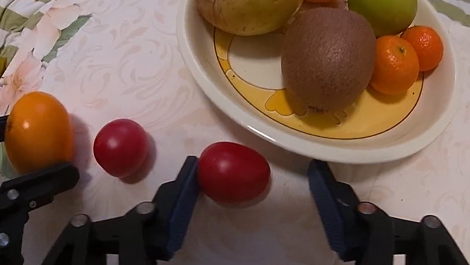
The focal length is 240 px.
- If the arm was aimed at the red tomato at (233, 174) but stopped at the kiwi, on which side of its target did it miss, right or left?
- Right
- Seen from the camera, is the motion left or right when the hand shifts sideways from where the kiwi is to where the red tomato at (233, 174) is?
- Left
